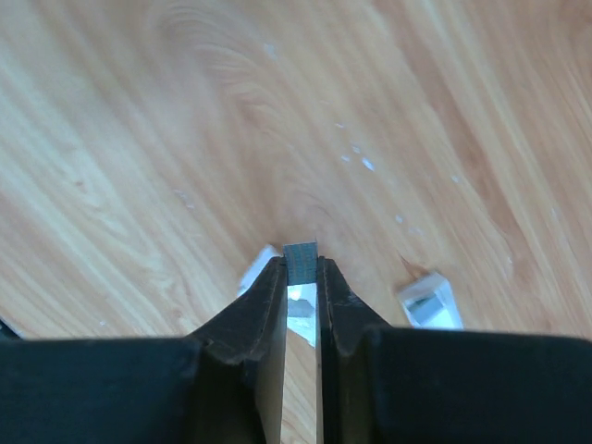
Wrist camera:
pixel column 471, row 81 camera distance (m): 0.22
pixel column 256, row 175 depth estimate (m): 0.21
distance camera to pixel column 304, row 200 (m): 0.22
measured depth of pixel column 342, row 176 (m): 0.22
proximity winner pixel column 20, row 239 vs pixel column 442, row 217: pixel column 20, row 239
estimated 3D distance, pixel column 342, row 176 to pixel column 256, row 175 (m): 0.05
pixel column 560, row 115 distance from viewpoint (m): 0.23
